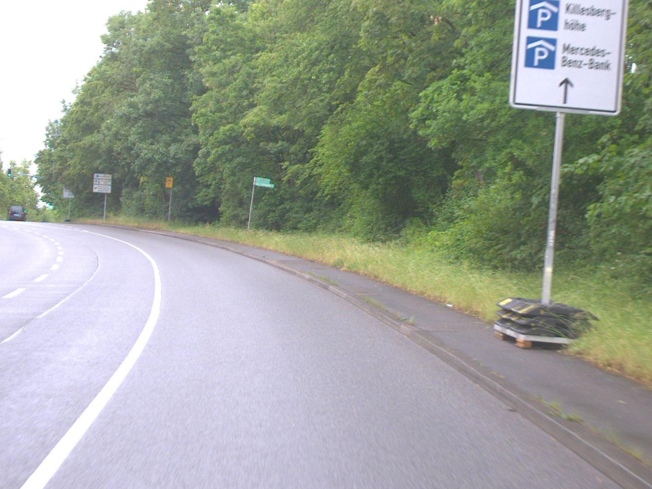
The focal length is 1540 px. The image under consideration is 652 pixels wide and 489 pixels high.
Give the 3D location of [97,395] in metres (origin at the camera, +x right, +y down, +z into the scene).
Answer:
(-1.91, 1.25, 12.83)

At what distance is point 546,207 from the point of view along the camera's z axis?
31.0m

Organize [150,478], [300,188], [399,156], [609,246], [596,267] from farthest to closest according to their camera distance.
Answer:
[300,188] → [399,156] → [596,267] → [609,246] → [150,478]

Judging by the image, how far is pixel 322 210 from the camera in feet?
227

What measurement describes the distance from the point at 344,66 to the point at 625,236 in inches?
724

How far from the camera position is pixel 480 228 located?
38912 millimetres

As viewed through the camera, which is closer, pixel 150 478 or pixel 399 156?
pixel 150 478

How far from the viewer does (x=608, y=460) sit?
9.25 m

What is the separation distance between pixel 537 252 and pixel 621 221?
236 inches

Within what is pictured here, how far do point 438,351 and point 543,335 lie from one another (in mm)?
1194

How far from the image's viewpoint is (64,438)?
1026 centimetres

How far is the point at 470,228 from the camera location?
39311mm

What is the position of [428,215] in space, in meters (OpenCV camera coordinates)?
(3.27, -0.90, 48.79)

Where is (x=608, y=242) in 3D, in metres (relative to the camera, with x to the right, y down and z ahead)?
(5.24, -0.04, 28.51)

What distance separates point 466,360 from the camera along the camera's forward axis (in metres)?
15.3

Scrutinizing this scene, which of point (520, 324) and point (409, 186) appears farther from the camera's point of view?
point (409, 186)

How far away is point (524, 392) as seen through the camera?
498 inches

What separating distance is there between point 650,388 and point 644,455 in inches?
168

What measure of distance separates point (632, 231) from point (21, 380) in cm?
1377

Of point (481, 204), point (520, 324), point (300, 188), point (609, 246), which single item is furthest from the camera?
point (300, 188)

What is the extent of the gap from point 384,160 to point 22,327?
2726cm

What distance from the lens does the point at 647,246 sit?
25.4 metres
